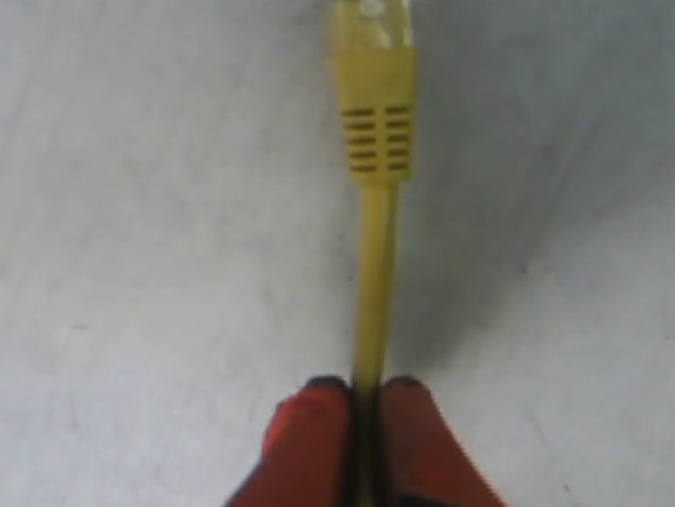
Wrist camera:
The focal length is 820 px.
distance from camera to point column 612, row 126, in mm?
133
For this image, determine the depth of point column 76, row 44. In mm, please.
129
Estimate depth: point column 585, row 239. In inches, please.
5.4
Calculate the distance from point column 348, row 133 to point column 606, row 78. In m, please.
0.048
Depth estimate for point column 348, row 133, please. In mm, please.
113
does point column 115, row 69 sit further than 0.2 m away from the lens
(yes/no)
No
